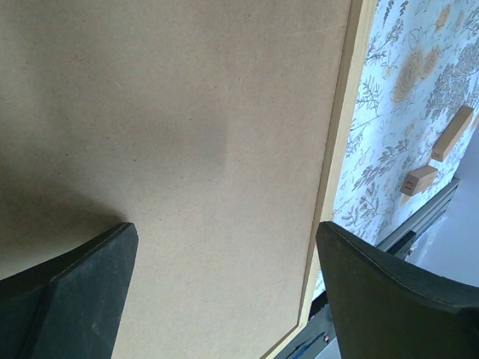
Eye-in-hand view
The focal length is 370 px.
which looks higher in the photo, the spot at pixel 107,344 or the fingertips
The fingertips.
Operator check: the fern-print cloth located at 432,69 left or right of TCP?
Right.
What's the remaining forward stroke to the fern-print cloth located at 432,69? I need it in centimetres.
21.2 cm.
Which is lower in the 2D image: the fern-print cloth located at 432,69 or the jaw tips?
The jaw tips.
